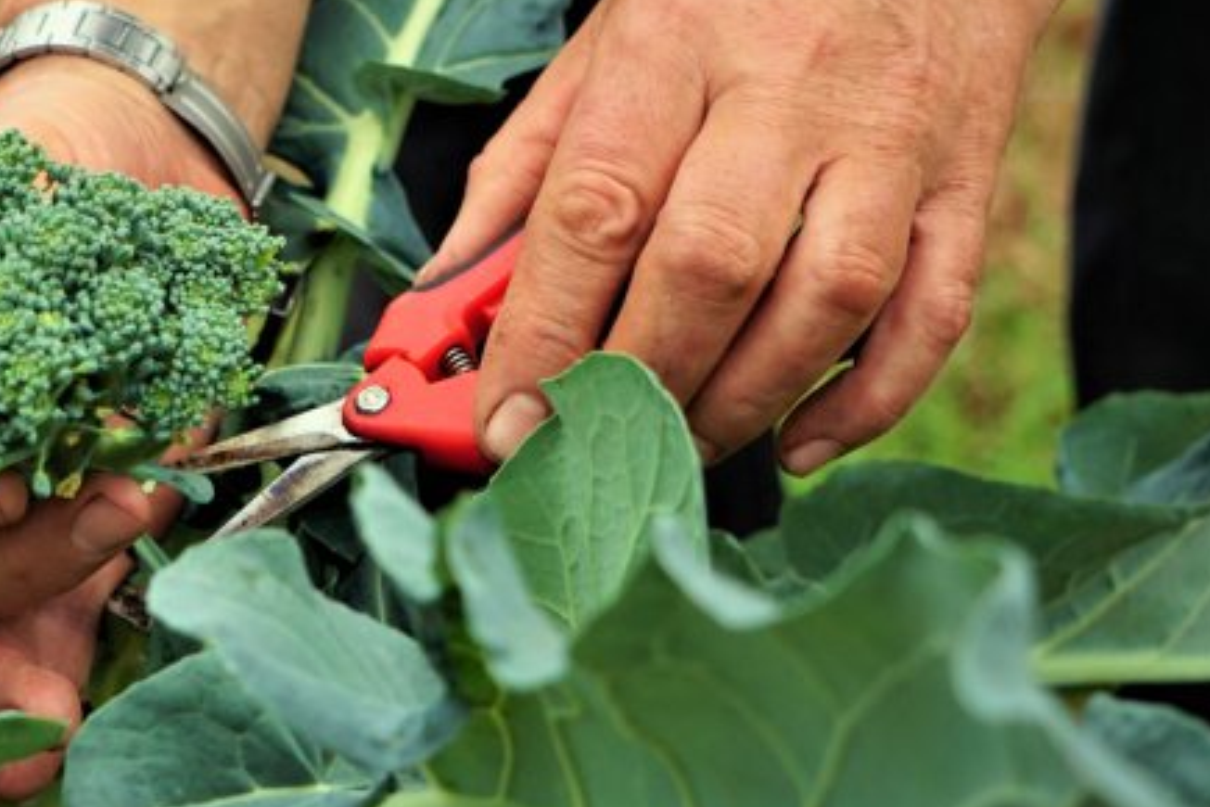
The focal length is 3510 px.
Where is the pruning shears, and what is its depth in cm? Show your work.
Pixel: (385, 396)
Endpoints: (218, 532), (521, 246)
Apparent size = √((521 − 218)² + (532 − 246)²) = 417 px
Actual size ≈ 9.9 cm
Depth = focal length × actual size / apparent size = 3510 × 9.9 / 417 = 83.3 cm
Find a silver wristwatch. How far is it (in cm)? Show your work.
Pixel: (132, 59)
Endpoints: (15, 18), (273, 173)
Apparent size = √((273 − 15)² + (173 − 18)²) = 301 px
Actual size ≈ 7.9 cm
Depth = focal length × actual size / apparent size = 3510 × 7.9 / 301 = 92.1 cm
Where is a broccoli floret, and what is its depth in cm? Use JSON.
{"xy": [31, 313], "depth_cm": 76.4}
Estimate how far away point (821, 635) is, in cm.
60.0
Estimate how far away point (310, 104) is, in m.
0.980
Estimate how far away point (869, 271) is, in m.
0.811
